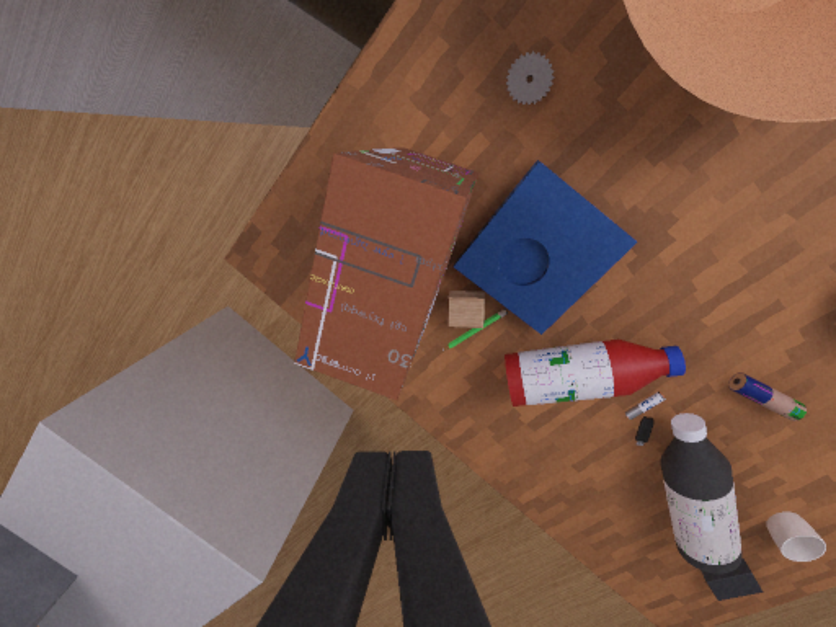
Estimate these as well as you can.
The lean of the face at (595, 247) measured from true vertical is 90 deg.
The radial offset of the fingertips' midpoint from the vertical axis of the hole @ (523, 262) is 6.4cm.
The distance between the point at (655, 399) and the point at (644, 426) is 4.1cm.
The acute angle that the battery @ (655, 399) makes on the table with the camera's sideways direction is 48 deg.
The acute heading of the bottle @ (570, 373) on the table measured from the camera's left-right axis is 14 deg.
